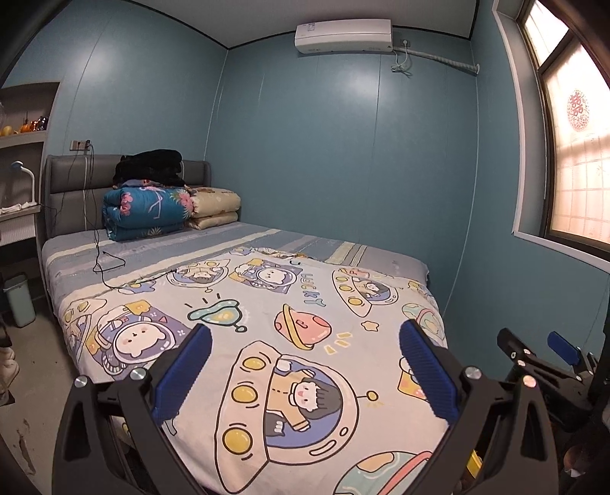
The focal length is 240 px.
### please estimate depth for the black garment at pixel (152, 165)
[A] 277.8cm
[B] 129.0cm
[B] 129.0cm

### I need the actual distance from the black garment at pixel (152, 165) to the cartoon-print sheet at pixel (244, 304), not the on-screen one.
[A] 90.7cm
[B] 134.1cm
[B] 134.1cm

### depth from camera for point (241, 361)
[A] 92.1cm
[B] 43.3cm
[B] 43.3cm

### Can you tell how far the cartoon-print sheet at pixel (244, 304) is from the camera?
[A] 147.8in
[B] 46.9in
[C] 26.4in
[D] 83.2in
[C] 26.4in

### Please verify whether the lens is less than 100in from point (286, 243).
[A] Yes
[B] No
[A] Yes

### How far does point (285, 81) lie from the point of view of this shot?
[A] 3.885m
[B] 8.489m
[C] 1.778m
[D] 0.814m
[C] 1.778m

